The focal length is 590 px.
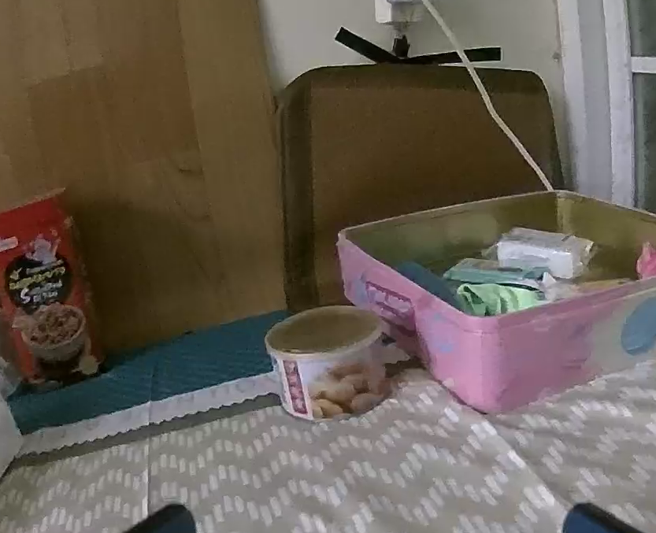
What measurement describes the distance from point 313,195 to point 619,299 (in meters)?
0.386

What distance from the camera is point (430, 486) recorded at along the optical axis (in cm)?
31.2

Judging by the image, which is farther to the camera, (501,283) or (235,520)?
(501,283)

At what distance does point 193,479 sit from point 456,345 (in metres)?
0.197

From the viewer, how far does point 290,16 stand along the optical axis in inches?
25.16

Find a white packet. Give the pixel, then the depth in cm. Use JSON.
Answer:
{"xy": [542, 249], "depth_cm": 59.4}

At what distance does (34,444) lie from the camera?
0.426m

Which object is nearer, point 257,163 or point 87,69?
point 87,69

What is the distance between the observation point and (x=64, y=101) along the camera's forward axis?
58.3 cm

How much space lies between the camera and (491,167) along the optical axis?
0.710 m

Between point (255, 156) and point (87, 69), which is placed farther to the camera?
point (255, 156)

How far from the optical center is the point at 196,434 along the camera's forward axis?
40.8cm

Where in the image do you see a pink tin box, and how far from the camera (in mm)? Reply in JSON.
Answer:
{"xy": [578, 336], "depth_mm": 374}

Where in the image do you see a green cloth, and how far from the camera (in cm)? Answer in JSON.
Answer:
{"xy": [491, 294], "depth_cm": 46.7}

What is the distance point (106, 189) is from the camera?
621 mm

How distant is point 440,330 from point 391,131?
340 millimetres

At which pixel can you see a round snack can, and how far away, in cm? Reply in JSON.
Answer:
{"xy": [330, 364], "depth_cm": 38.6}

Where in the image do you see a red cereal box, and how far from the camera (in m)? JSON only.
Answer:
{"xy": [42, 289], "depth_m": 0.522}

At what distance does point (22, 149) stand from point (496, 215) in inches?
21.81

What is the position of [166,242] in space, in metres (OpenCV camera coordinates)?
(-0.184, -0.031, 0.653)

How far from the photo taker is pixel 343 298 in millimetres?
654

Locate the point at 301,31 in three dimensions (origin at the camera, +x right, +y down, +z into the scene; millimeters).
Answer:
(-36, -276, 646)
